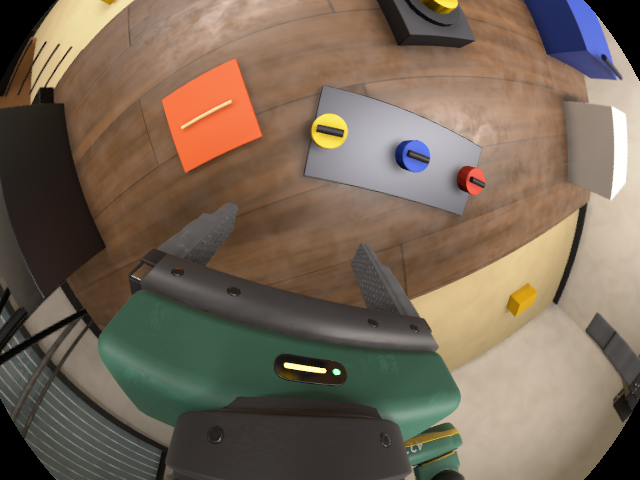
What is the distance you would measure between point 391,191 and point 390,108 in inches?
4.76

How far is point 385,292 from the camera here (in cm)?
12.7

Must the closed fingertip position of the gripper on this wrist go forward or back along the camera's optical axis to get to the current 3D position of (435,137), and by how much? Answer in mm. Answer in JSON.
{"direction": "forward", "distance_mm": 79}

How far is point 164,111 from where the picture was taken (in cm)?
22.6

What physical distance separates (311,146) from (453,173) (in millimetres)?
227

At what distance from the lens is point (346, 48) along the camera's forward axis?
0.215 m

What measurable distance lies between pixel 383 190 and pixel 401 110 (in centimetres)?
12.1

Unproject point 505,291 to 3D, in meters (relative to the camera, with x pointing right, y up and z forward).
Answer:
(1.891, -0.525, 1.574)

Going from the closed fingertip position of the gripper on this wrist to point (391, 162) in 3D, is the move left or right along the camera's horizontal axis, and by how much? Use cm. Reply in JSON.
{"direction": "right", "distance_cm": 12.1}

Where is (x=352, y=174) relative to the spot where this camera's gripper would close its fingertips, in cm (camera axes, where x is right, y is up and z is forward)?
(6.4, 8.7, 9.9)

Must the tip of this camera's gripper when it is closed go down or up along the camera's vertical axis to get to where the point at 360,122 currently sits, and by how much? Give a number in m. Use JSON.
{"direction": "up", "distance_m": 0.153}

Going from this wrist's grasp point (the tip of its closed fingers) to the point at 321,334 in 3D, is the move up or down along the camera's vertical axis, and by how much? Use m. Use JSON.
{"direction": "down", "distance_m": 0.032}

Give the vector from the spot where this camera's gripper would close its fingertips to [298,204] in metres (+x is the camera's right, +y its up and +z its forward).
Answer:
(-0.011, 0.048, 0.123)

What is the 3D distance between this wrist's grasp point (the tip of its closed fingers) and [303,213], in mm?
135

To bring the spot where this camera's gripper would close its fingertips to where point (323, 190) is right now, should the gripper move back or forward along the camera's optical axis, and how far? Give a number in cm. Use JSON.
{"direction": "forward", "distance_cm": 11.7}

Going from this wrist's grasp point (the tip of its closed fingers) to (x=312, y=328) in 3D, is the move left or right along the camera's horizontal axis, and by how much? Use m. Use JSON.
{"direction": "right", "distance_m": 0.018}

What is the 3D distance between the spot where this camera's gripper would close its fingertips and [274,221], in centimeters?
14.2

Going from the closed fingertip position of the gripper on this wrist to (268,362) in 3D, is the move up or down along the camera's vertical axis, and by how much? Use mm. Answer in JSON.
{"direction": "down", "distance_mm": 32}

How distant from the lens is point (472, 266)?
0.385 metres

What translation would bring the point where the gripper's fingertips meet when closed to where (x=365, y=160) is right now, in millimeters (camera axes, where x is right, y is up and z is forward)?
(82, 106, 91)
